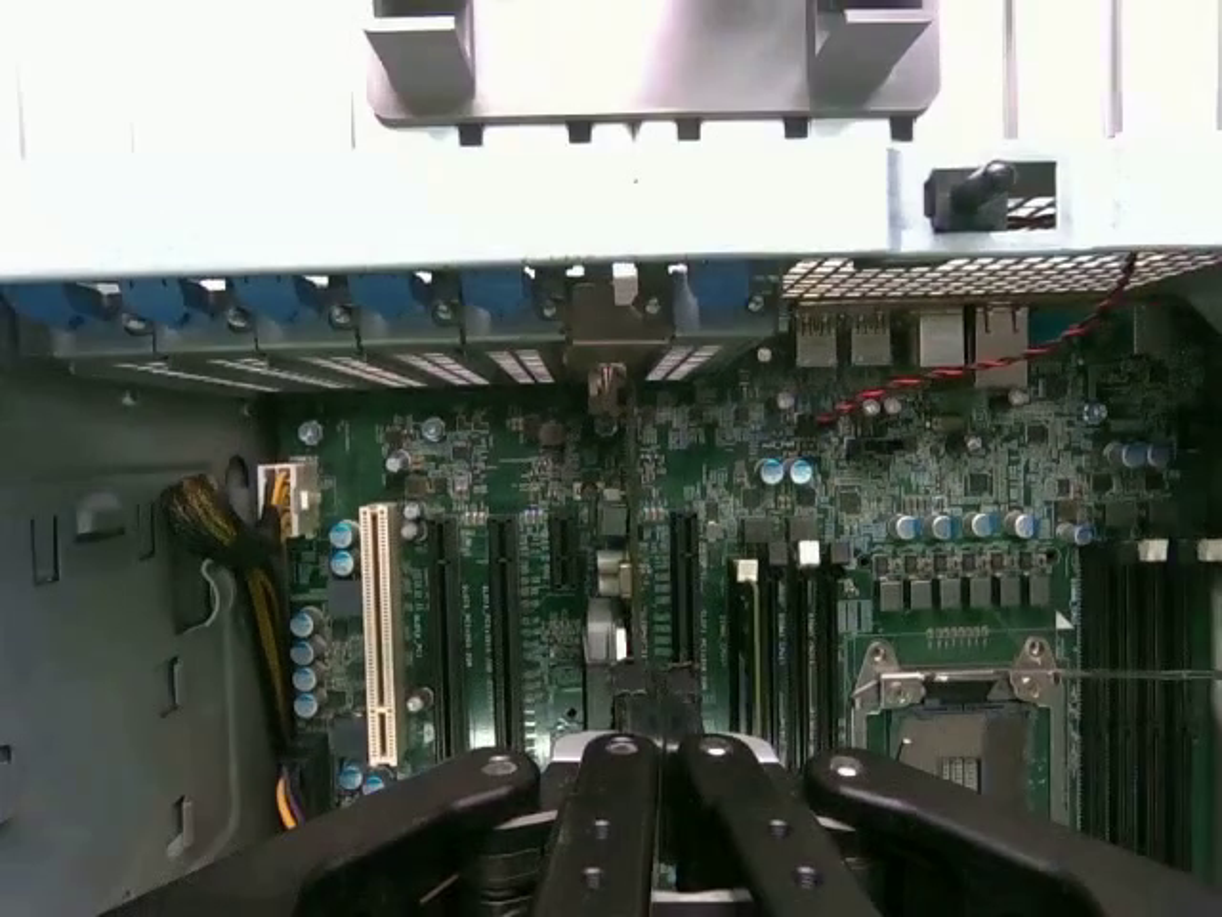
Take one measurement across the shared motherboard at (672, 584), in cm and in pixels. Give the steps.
Physical size ~ 30.9 cm
Opposite edges: (292, 578), (1183, 593)
Size in pixels = sqrt((1183 - 292)**2 + (593 - 578)**2) = 891 px
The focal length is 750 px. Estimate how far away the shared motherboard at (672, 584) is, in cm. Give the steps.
Distance = focal length * physical size / size in pixels = 750 * 30.9 / 891 = 26.0 cm
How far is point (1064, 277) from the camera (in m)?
0.201
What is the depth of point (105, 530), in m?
0.175
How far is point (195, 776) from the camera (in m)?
0.210
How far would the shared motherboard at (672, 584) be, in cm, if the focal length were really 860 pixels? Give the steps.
Distance = focal length * physical size / size in pixels = 860 * 30.9 / 891 = 29.8 cm
